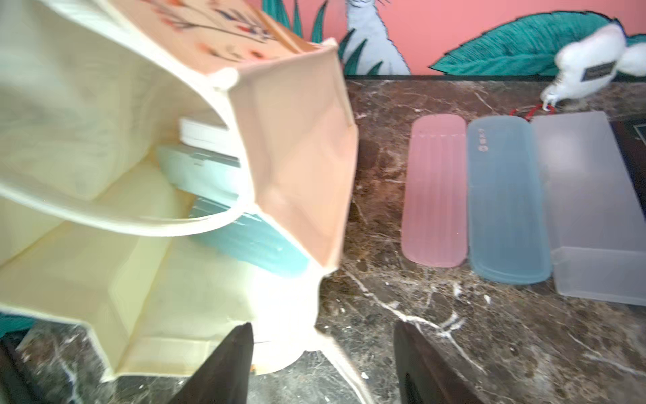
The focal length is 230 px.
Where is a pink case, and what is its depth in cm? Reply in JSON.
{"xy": [434, 226], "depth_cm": 28.7}
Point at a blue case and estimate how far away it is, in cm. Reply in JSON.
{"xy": [508, 230], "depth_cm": 26.2}
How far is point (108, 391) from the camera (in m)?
0.347
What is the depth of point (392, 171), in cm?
35.7
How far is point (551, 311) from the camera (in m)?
0.237
